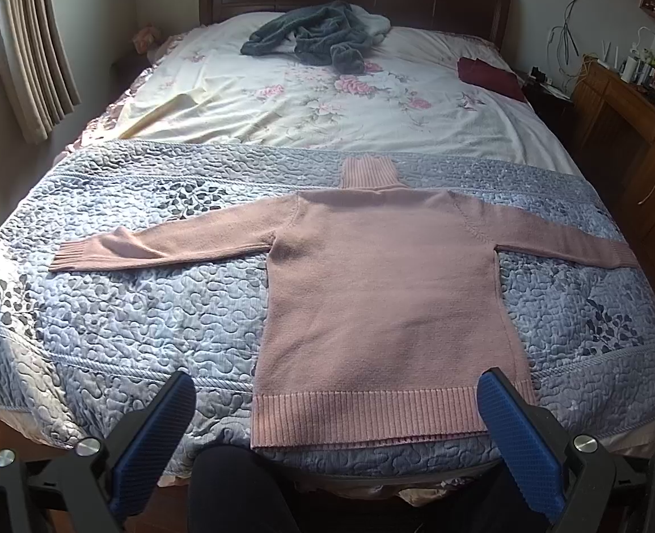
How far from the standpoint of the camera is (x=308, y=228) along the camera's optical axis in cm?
70.1

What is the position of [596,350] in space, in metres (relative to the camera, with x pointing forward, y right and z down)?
(0.513, 0.520, 0.161)

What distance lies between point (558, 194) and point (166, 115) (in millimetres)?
1218

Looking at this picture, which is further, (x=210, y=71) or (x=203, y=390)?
(x=210, y=71)

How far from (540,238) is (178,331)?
76.4 centimetres

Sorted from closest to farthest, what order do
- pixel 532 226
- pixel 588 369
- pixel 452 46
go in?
pixel 588 369, pixel 532 226, pixel 452 46

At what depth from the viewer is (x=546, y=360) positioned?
0.507m

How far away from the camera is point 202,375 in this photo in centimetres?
48.0

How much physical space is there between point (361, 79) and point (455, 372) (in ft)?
3.647

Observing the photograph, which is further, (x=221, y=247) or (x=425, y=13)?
(x=425, y=13)

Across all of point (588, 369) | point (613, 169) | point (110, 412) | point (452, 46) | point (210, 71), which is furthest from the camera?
point (613, 169)

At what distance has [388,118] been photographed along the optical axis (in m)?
1.031

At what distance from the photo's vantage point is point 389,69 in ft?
4.150

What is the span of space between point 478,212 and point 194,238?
2.016 ft

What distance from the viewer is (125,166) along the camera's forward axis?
78.6 centimetres

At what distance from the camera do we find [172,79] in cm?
112.7

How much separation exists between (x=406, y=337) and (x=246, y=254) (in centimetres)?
32.2

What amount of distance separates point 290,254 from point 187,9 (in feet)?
6.398

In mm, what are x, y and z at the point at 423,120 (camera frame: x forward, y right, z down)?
(1036, 310, -478)

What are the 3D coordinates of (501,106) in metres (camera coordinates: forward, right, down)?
(1.176, 0.699, -0.651)

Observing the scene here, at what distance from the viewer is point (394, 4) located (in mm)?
1511

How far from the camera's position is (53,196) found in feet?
2.219
